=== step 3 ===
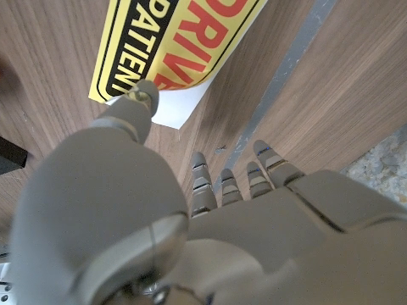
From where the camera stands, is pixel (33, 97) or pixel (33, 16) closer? Pixel (33, 16).
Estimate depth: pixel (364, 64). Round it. 21 centimetres.
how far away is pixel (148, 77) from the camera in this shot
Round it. 19 centimetres.
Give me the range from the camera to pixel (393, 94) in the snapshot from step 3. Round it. 25 centimetres.
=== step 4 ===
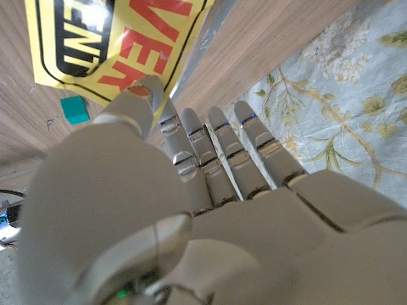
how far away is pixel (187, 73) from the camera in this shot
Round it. 33 centimetres.
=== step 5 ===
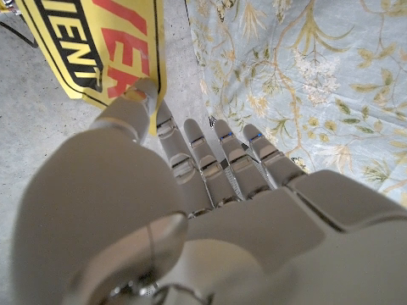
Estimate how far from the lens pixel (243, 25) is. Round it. 61 centimetres.
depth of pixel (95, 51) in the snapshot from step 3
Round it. 17 centimetres.
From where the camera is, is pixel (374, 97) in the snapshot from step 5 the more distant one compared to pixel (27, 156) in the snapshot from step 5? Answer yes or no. No.
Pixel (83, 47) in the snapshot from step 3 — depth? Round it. 17 centimetres.
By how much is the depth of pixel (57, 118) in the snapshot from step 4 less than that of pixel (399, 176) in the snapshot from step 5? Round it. 13 centimetres.
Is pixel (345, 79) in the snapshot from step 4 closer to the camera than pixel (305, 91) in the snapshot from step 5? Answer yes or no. Yes.
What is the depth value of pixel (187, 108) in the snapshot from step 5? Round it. 119 centimetres.
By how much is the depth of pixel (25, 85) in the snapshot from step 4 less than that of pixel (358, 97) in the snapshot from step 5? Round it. 22 centimetres.
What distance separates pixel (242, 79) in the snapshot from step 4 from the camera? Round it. 46 centimetres.
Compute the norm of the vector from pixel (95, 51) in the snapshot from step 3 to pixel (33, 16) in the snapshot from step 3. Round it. 4 centimetres.
